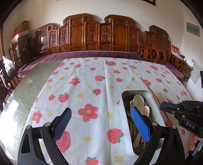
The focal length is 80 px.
Which of these is closer to the viewer: the spot at pixel x=161, y=86 or the metal tray at x=123, y=114? Answer: metal tray at x=123, y=114
the fork at x=132, y=102 vs the flowered cloth at x=89, y=82, which is further away Answer: flowered cloth
Find the distance between the fork at x=132, y=102 and the flowered cloth at x=89, y=82. Report lengths in centimeters. Answer: 22.2
The spot at pixel x=49, y=111: more than 10 cm from the lens or not? Reply YES or NO. Answer: YES
Do you think the spot at pixel x=51, y=42 or the spot at pixel x=87, y=101 is closer to the camera? Answer: spot at pixel x=87, y=101
Now determine: the spot at pixel x=115, y=34 or the spot at pixel x=46, y=99, which is farther from the camera? Answer: spot at pixel x=115, y=34
What distance separates the spot at pixel x=98, y=56 from the camera in centimeters? Answer: 91.5
